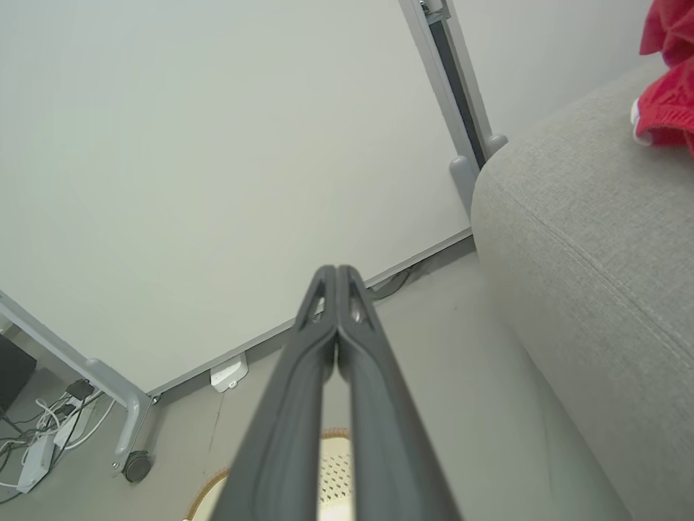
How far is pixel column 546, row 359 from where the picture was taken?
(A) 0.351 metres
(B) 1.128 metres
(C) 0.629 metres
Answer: A
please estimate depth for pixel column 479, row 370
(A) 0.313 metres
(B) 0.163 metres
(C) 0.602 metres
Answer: C
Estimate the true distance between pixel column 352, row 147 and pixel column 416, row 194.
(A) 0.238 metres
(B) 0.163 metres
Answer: B
